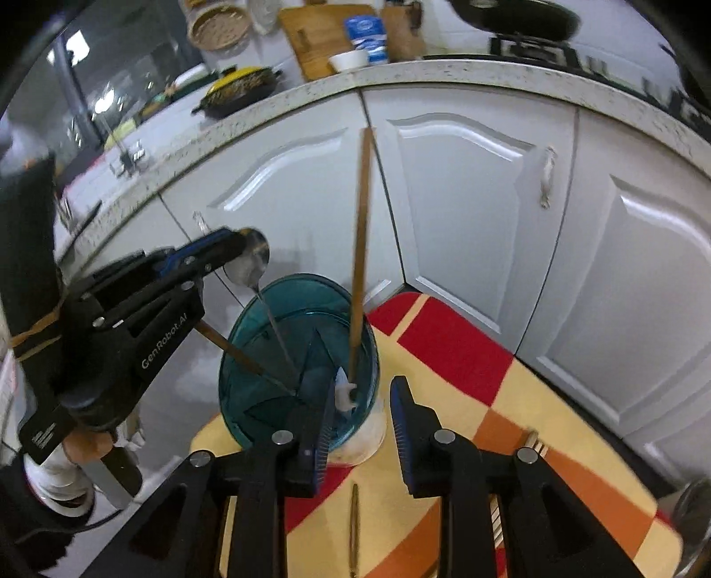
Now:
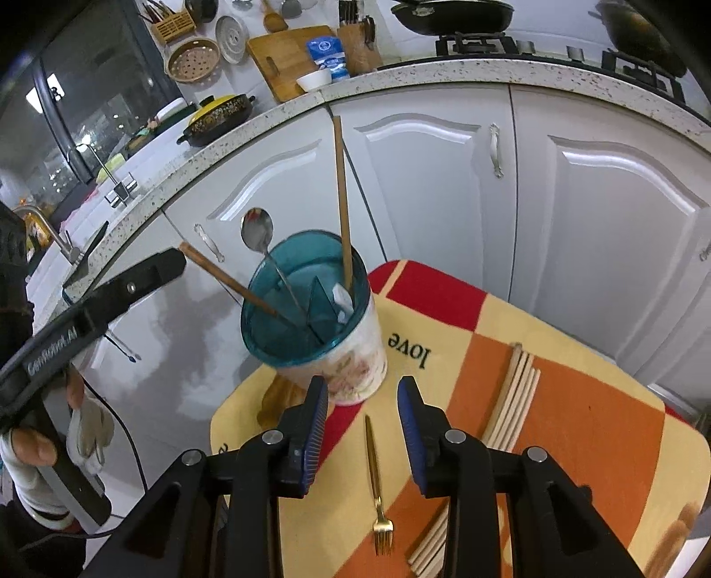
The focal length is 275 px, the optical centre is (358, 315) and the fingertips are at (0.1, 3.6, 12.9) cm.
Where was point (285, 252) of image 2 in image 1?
[277, 296]
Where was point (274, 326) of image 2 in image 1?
[258, 382]
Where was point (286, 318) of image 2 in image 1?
[271, 376]
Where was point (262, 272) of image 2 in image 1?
[247, 317]
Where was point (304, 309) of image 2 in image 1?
[297, 362]
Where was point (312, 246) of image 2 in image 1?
[311, 293]
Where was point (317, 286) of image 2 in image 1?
[316, 339]
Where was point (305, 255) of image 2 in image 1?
[302, 302]
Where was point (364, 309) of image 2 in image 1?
[369, 399]
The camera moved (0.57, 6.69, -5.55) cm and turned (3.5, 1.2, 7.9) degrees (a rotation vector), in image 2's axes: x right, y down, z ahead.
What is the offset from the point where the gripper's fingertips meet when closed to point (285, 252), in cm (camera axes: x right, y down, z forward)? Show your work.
Same point in image 1: (277, 296)
Lens distortion: small
Without the rotation = (277, 296) rotated by (-3.5, -1.2, -7.9) degrees = (270, 324)
Disparity in y = 324 - 252 = 72 px
Pixels from centre = 324 - 315 = 9 px
Depth = (focal length * move down - pixels from centre * move ahead) / disparity = (275 * 6.69 - 9 * (-5.55)) / 72 = (1839.75 - (-49.95)) / 72 = 1889.7 / 72 = 26.2 cm
Right of the camera: about -7.3 cm
Down from the camera: about -6.3 cm
From the fingertips = (right, down, depth) - fingertips = (-7.3, -6.3, 26.2) - (0.1, 3.6, 12.9) = (-7.4, -9.9, 13.3) cm
Would closing now pinch that exact spot? no
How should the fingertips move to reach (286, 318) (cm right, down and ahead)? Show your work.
Same point in image 1: (271, 376)
Lens distortion: small
Without the rotation = (271, 376) rotated by (-3.5, -1.2, -7.9) degrees = (274, 406)
Disparity in y = 406 - 318 = 88 px
Pixels from centre = 406 - 315 = 91 px
Depth = (focal length * move down - pixels from centre * move ahead) / disparity = (275 * 6.69 - 91 * (-5.55)) / 88 = (1839.75 - (-505.05)) / 88 = 2344.8 / 88 = 26.6 cm
Right of the camera = (x - centre x) * depth / focal length = (286 - 358) * 26.6 / 275 = -7.0 cm
Down from the camera = (y - centre y) * depth / focal length = (318 - 315) * 26.6 / 275 = 0.3 cm
From the fingertips = (right, down, depth) - fingertips = (-7.0, 0.3, 26.6) - (0.1, 3.6, 12.9) = (-7.1, -3.3, 13.7) cm
Would closing now pinch that exact spot? no
